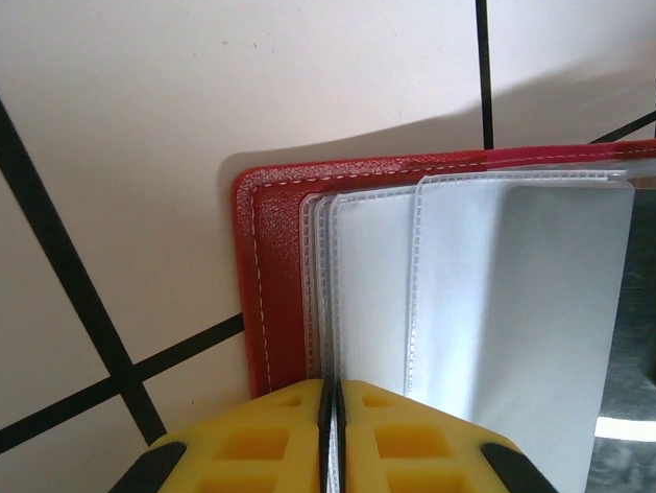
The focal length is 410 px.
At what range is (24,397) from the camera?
0.065m

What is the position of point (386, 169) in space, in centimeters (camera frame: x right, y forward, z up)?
(1.2, 8.7, 1.6)

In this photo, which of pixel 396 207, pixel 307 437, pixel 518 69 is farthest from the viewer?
pixel 518 69

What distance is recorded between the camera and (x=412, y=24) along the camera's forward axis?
0.287ft

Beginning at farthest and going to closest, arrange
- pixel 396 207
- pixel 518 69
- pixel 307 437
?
pixel 518 69 → pixel 396 207 → pixel 307 437

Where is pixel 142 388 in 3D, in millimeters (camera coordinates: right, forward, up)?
(-34, 75, -26)

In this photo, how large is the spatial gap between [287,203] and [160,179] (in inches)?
0.89

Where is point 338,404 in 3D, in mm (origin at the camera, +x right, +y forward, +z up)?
(2, 85, -33)

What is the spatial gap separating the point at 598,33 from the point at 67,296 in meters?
0.155

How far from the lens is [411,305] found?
0.097m

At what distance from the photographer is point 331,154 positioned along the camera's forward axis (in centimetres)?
8.4

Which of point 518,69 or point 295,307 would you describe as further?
point 518,69

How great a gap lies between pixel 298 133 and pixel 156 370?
5.2cm

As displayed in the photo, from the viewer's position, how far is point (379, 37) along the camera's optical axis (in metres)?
0.084

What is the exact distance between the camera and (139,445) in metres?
0.077

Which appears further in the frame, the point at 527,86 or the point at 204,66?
the point at 527,86

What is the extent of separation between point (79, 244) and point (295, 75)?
0.047 metres

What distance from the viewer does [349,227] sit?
0.270 feet

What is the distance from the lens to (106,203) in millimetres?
65

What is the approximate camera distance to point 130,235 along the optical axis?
6.8cm

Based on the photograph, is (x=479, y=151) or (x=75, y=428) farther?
(x=479, y=151)
